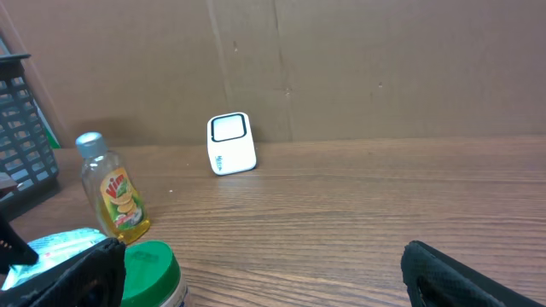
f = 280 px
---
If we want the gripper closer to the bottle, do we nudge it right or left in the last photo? left
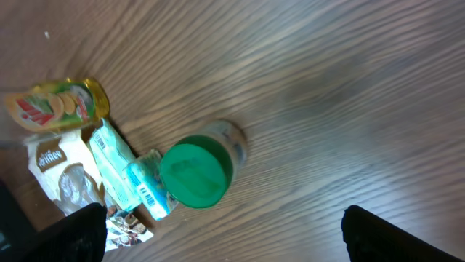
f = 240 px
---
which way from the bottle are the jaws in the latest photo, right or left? right
